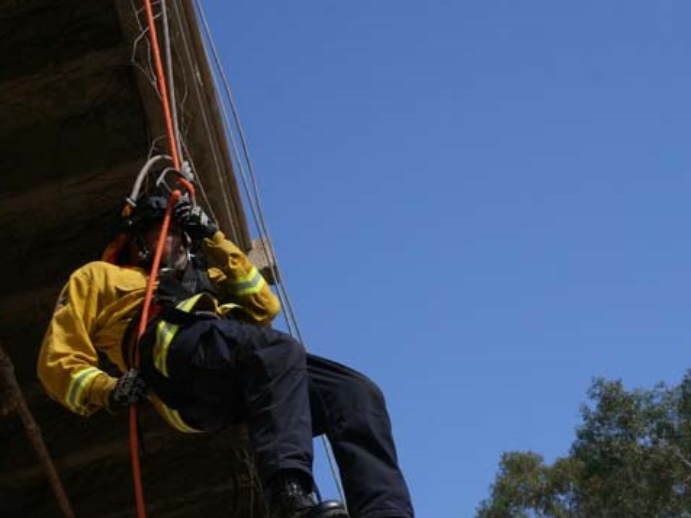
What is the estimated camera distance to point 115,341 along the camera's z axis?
15.2 ft

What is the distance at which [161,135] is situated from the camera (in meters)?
5.49

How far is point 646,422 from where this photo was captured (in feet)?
52.2

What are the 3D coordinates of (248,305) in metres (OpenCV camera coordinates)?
(-0.35, 0.17, 4.82)

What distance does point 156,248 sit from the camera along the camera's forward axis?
4.68m

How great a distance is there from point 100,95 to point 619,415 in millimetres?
12389

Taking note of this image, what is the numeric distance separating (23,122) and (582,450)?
41.8 ft

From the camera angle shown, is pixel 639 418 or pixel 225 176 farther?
pixel 639 418

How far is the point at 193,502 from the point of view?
6850 millimetres

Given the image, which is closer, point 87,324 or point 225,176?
point 87,324

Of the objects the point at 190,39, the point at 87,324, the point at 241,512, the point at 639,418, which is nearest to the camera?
the point at 87,324

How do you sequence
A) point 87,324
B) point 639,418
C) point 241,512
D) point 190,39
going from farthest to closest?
point 639,418, point 241,512, point 190,39, point 87,324

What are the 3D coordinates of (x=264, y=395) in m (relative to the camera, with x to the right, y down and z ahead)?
(-0.26, 0.44, 4.24)

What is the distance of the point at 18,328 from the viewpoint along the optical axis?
6.09 meters

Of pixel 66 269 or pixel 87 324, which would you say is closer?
pixel 87 324

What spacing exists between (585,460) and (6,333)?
11891 millimetres

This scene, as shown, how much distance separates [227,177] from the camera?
600cm

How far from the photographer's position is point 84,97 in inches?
217

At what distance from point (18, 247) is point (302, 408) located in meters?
2.12

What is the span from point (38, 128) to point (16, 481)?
6.40 feet

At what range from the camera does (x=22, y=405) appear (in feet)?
18.5

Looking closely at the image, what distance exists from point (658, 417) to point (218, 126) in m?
11.1

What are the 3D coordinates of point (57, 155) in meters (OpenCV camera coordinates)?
(-1.22, -0.44, 5.61)
